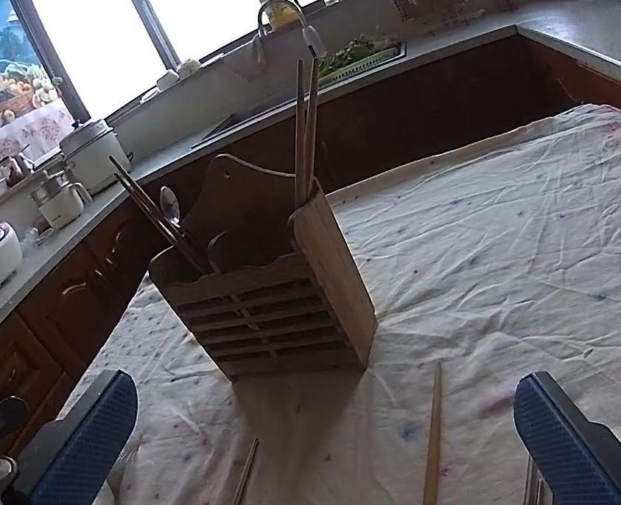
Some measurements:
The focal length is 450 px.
The real-world distance between the spot at (x=320, y=413) and the spot at (x=492, y=228) is approximately 24.9 centimeters.
Of the spot at (x=492, y=228) and the spot at (x=294, y=385), the shallower in depth is the spot at (x=294, y=385).
The distance separating the spot at (x=230, y=44) and the spot at (x=233, y=391) is roughly 197.0 centimeters.
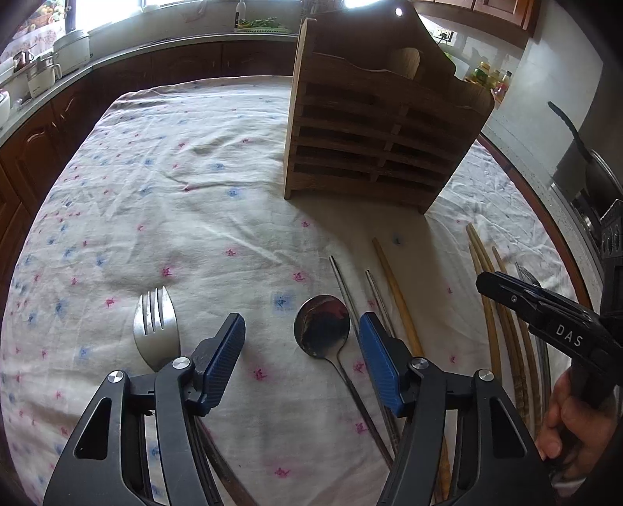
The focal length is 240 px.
The real-world distance between the spot at (x=366, y=283) and the spot at (x=431, y=187) is approximately 11.2 centimeters.
Of the spot at (x=366, y=283) and the spot at (x=506, y=267), the shallower in depth is the spot at (x=366, y=283).
The distance separating the spot at (x=343, y=318) and the spot at (x=237, y=81) is roughly 42.9 centimeters.
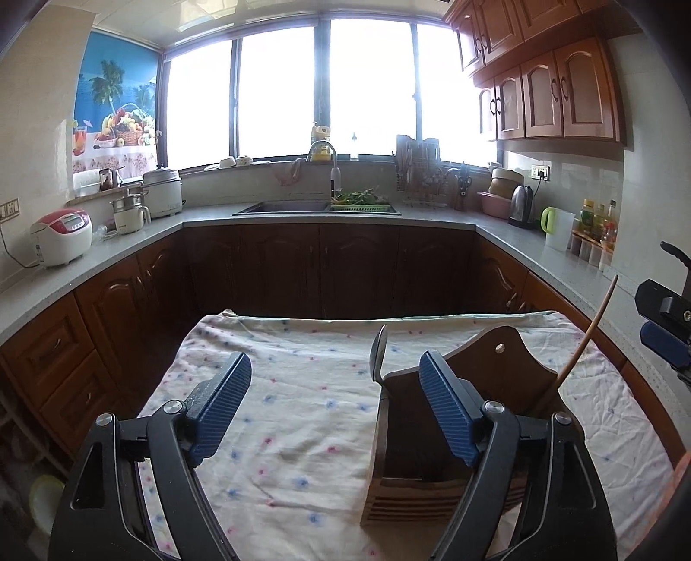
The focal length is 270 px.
The real-world distance between the spot at (x=418, y=203) and the spot at (x=308, y=92) is approximately 109.8 centimeters.
Of the spot at (x=198, y=417) and the spot at (x=418, y=203), the shallower in depth is the spot at (x=198, y=417).
The distance separating the spot at (x=530, y=123) and the spot at (x=349, y=89) is roughly 120.4 centimeters.
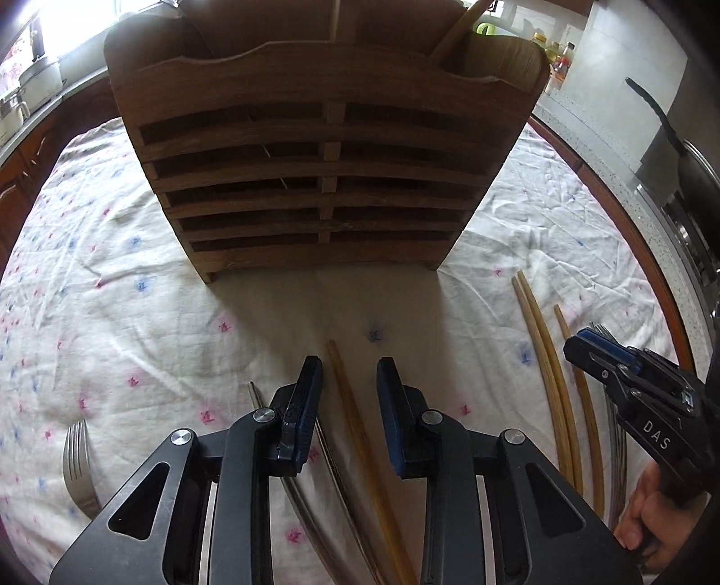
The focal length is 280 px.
The real-world distance between the spot at (x=367, y=496) and the spot at (x=224, y=131) is approximately 15.0 centimeters.
Of the spot at (x=530, y=333) and the spot at (x=496, y=234), the shallower in depth is the spot at (x=530, y=333).
The distance separating the spot at (x=470, y=118) and the spot at (x=496, y=234) is roughly 13.3 centimeters.
